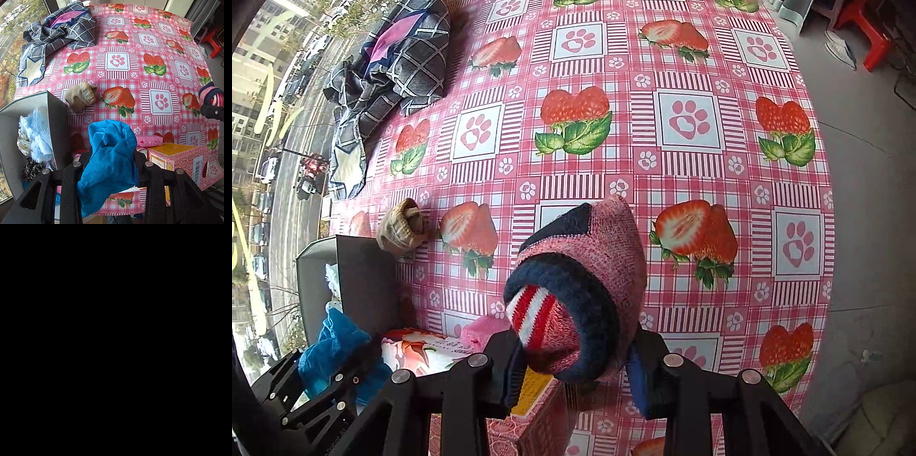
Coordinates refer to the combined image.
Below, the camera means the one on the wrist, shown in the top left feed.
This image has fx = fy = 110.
### please estimate depth for the crumpled grey checked cloth at (59, 34)
10.1 inches.

### Which object, the tan rolled sock at (80, 96) or point (198, 116), has more distance to the camera?
Point (198, 116).

### Camera distance of the open grey box at (28, 105)?
7.9 inches.

### Farther one, the glossy pink gingham tablecloth at (149, 72) or the blue cloth at (110, 158)?
The glossy pink gingham tablecloth.

### Give me the range from the camera to the pink sponge at (149, 140).
8.2 inches.

### Say which is more distant from the camera: the pink printed carton at (175, 158) or point (158, 116).
Point (158, 116).

